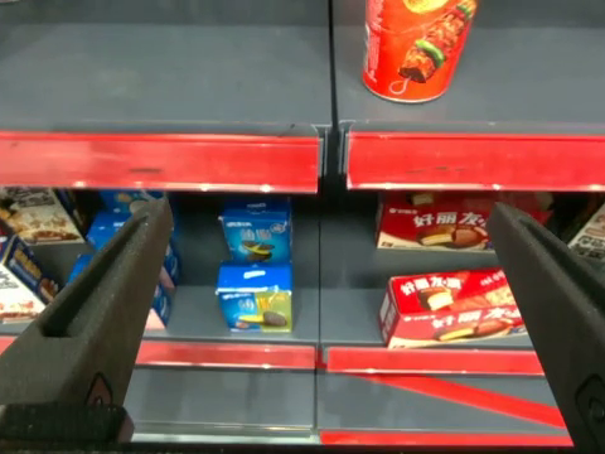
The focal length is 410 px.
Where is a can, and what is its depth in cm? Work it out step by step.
Position in the image: (415, 29)
Edge pixels: (367, 51), (461, 51)
Span in the image = 461 − 367 = 94 px
Real span ≈ 6.2 cm
Distance = focal length × real span / span in the image = 410 × 6.2 / 94 = 27.0 cm
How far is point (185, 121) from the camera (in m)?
0.287
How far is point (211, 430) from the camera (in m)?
0.823
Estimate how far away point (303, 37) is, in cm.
35.0
